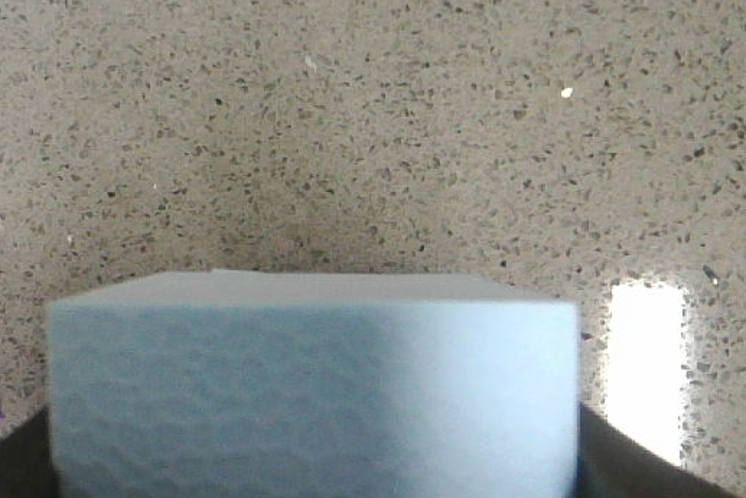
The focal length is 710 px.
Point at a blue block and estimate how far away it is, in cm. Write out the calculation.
Pixel: (296, 445)
Endpoints: (52, 445), (576, 445)
Size in the image = 576 − 52 = 524 px
Physical size ≈ 6.0 cm
Depth = focal length × physical size ÷ size in the image = 710 × 6.0 ÷ 524 = 8.1 cm
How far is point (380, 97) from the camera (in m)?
0.220
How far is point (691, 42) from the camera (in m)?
0.207
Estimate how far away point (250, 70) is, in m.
0.229
